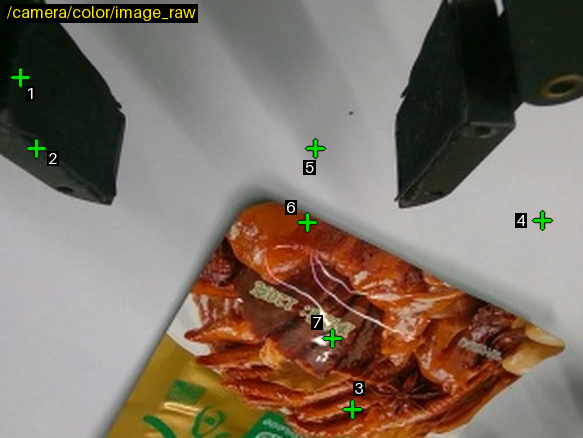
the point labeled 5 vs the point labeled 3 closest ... point labeled 5
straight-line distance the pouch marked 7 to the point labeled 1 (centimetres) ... 13.8
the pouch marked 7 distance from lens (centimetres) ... 17.0
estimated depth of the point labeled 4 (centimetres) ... 17.0
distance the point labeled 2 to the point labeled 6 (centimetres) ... 9.1
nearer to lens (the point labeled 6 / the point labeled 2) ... point labeled 2
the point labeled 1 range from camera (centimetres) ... 6.6
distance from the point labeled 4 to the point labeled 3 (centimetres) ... 11.6
